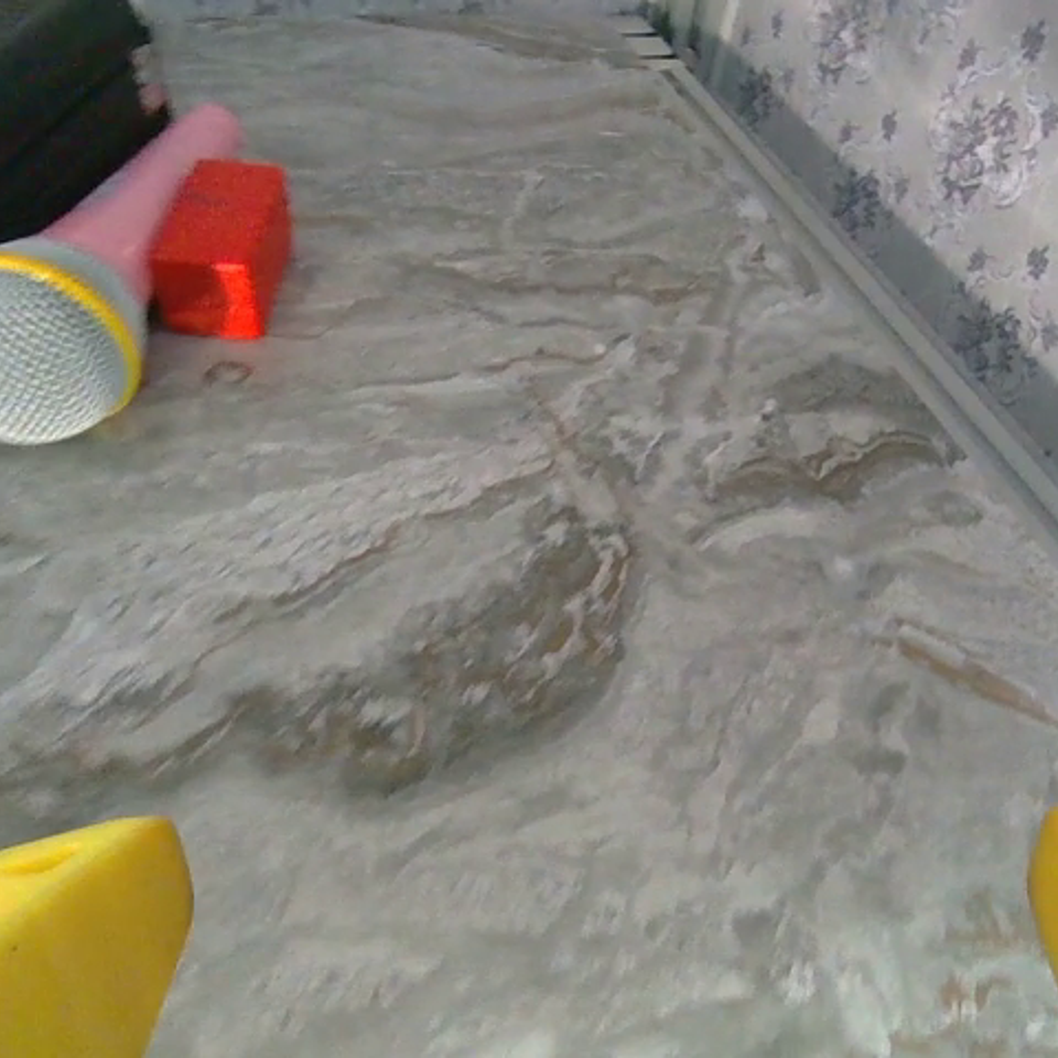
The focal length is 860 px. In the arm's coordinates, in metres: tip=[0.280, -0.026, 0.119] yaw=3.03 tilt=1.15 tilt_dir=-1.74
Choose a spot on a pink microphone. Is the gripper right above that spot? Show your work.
Pink microphone: at (58, 307)
Where the gripper would land: (554, 1039)
Offset right in the image ≈ -0.135 m
Offset up in the image ≈ 0.156 m
Image right, in the arm's axes = (cos(yaw), sin(yaw)) = (cos(3.03), sin(3.03)) = (-0.994, 0.111)
Image up, in the arm's axes = (-sin(yaw), cos(yaw)) = (-0.111, -0.994)
Move = offset right · image right + offset up · image up = -0.135 · (-0.994, 0.111) + 0.156 · (-0.111, -0.994) = (0.117, -0.170) m
Target = tip + move = (0.280, -0.026) + (0.117, -0.170) = (0.397, -0.196) m
Length of the move = √(0.117² + (-0.170)²) = 0.206 m
Lined up (within 0.02 m)? 0.206 ≥ 0.02, so no
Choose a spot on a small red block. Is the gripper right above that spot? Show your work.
Small red block: at (221, 247)
Where the gripper would land: (554, 1039)
Offset right in the image ≈ -0.111 m
Offset up in the image ≈ 0.209 m
Image right, in the arm's axes = (cos(yaw), sin(yaw)) = (cos(3.03), sin(3.03)) = (-0.994, 0.111)
Image up, in the arm's axes = (-sin(yaw), cos(yaw)) = (-0.111, -0.994)
Move = offset right · image right + offset up · image up = -0.111 · (-0.994, 0.111) + 0.209 · (-0.111, -0.994) = (0.087, -0.220) m
Target = tip + move = (0.280, -0.026) + (0.087, -0.220) = (0.367, -0.246) m
Length of the move = √(0.087² + (-0.220)²) = 0.237 m
Lined up (within 0.02 m)? 0.237 ≥ 0.02, so no
